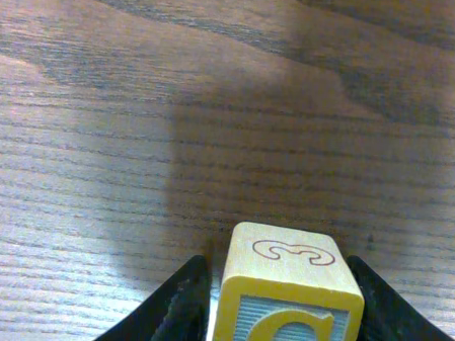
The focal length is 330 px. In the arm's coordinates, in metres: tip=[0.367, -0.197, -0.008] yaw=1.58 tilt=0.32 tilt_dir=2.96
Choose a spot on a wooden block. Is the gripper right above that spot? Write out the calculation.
Wooden block: pixel (291, 294)
Spot straight below the gripper: (268, 275)
Gap right in the picture ≈ 0.003 m
Gap up in the picture ≈ 0.010 m, ignoring height (the point only appears below the landing spot because of the viewpoint)
Picture right, in the arm's axes = (cos(yaw), sin(yaw)) = (cos(1.58), sin(1.58)) = (-0.009, 1.000)
Picture up, in the arm's axes = (-sin(yaw), cos(yaw)) = (-1.000, -0.009)
Move = gap right × picture right + gap up × picture up = 0.003 × (-0.009, 1.000) + 0.010 × (-1.000, -0.009) = (-0.010, 0.003) m
Goal = tip + move = (0.367, -0.197) + (-0.010, 0.003) = (0.357, -0.194) m
Distance to move = √((-0.010)² + 0.003²) = 0.010 m
Lined up (within 0.02 m)? 0.010 < 0.02, so yes
